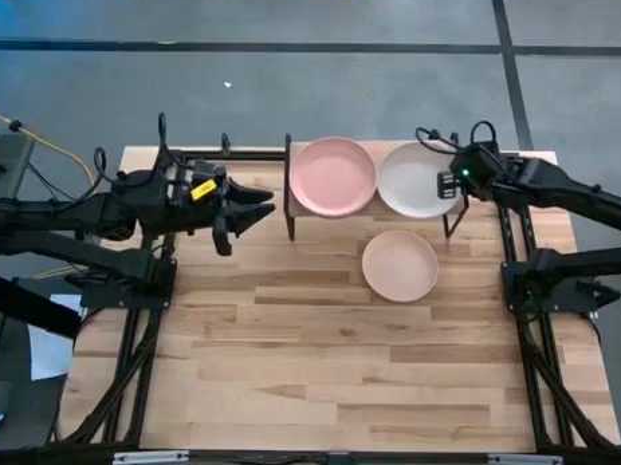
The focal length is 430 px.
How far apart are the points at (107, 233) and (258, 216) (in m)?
0.233
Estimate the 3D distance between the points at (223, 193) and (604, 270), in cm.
70.8
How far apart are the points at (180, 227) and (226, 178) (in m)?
0.135
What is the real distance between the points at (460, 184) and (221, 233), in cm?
51.1
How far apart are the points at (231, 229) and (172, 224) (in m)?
0.093
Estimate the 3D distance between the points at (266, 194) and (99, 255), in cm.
39.9
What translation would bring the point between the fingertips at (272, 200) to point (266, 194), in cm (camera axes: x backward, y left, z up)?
-0.8, 1.2, 1.0
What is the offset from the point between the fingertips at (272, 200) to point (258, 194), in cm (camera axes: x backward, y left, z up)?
-0.7, 2.6, 0.9
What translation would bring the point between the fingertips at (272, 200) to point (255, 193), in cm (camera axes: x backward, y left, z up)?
-0.5, 3.0, 1.2
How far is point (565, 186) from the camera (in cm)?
70.1
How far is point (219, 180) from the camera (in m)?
0.759
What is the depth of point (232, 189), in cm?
71.4
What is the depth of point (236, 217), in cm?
68.9
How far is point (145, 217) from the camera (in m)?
0.631
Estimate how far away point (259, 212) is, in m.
0.695
